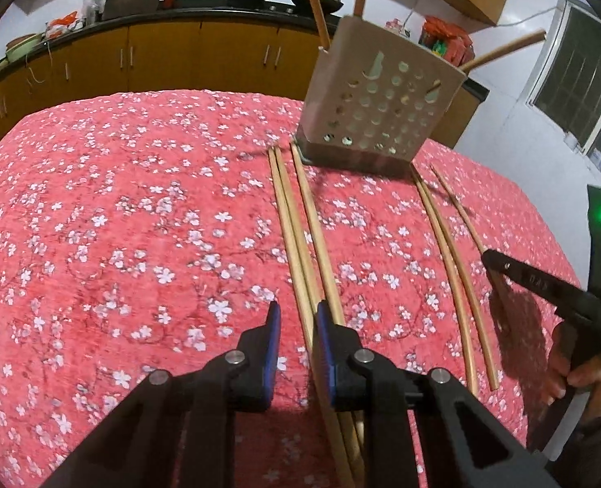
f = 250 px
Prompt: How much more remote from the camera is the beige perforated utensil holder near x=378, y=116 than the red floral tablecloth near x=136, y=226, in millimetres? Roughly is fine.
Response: About 58mm further away.

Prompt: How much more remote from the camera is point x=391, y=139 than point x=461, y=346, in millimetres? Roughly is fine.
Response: About 76mm further away.

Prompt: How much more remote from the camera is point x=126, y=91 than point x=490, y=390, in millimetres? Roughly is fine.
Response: About 781mm further away.

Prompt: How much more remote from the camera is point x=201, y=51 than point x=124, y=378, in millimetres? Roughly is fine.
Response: About 801mm further away.

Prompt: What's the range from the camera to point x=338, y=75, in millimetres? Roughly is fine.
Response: Roughly 160mm from the viewpoint.

